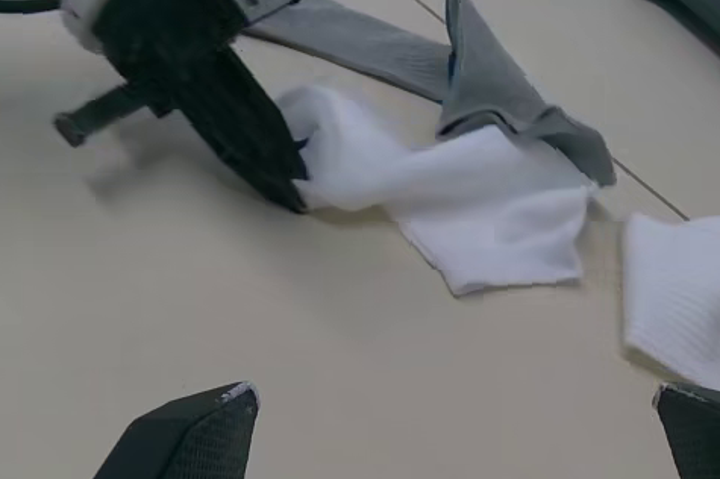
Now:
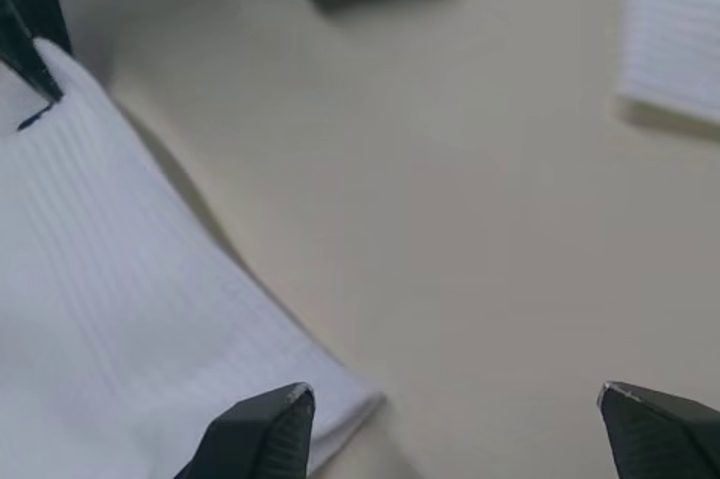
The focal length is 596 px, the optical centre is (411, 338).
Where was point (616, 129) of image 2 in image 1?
[619, 362]
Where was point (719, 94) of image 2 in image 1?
[680, 357]
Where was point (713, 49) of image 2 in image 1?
[677, 328]
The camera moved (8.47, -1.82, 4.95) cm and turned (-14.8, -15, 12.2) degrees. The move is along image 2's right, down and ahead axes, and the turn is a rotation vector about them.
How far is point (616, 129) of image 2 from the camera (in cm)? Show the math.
Same point in image 1: (619, 362)
Lens distortion: small
Corrected for the turn = (619, 362) rotated by (14.8, 15, -12.2) degrees = (811, 126)
Shift in x = 811 - 616 = 195 px
Pixels from centre = 811 - 411 = 400 px
Depth = (focal length × move right - pixels from centre × move ahead) / shift = (596 × 8.47 - 400 × 4.95) / 195 = (5048.12 - 1980) / 195 = 3068.12 / 195 = 15.7 cm
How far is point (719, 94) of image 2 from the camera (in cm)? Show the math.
Same point in image 1: (680, 357)
Lens distortion: small
Corrected for the turn = (680, 357) rotated by (14.8, 15, -12.2) degrees = (895, 99)
Shift in x = 895 - 719 = 176 px
Pixels from centre = 895 - 411 = 484 px
Depth = (focal length × move right - pixels from centre × move ahead) / shift = (596 × 8.47 - 484 × 4.95) / 176 = (5048.12 - 2395.8) / 176 = 2652.32 / 176 = 15.1 cm
